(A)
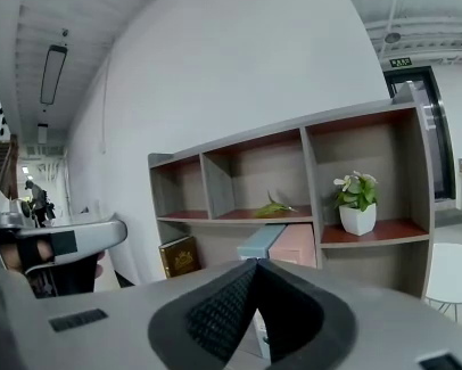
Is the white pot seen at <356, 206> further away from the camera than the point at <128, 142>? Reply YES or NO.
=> NO
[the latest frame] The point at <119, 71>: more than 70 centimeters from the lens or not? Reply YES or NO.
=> YES
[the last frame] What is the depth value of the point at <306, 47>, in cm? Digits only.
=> 42.8
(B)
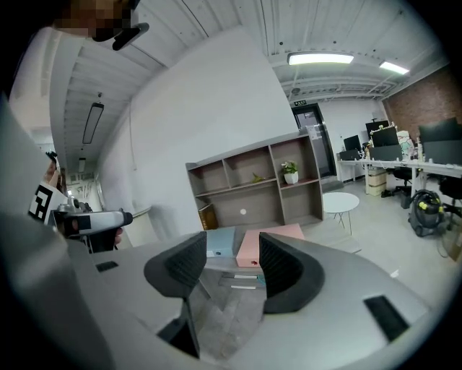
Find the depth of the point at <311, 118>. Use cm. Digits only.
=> 274.7
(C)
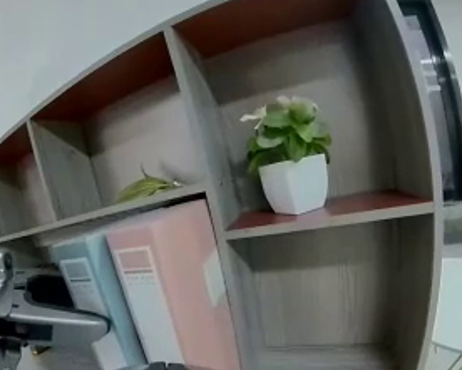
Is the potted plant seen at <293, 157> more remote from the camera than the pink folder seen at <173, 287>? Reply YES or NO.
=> YES
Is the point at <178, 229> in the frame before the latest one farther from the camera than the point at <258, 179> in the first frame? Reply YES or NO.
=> YES
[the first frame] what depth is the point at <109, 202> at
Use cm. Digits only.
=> 146.5
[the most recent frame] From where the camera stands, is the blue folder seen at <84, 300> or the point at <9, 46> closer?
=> blue folder seen at <84, 300>
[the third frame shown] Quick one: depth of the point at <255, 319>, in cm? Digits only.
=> 40.6
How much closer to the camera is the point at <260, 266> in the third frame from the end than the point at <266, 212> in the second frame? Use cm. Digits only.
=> 71.7
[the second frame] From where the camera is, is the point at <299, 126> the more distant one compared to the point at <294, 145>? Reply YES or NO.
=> YES
